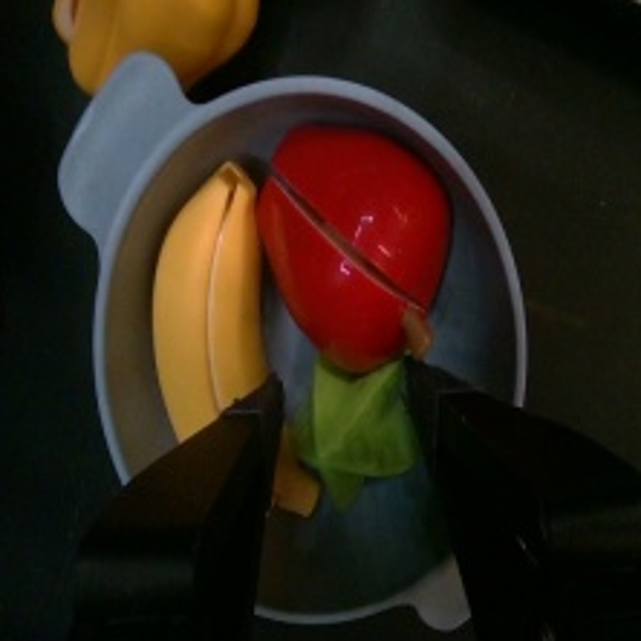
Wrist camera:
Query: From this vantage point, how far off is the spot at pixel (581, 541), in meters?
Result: roughly 0.070 m
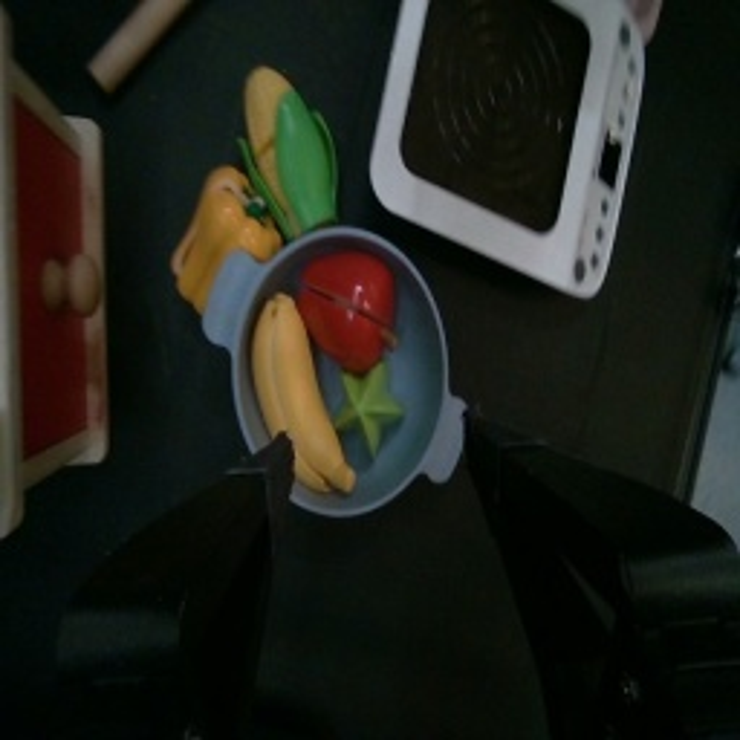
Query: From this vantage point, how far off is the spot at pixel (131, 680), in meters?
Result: roughly 0.068 m
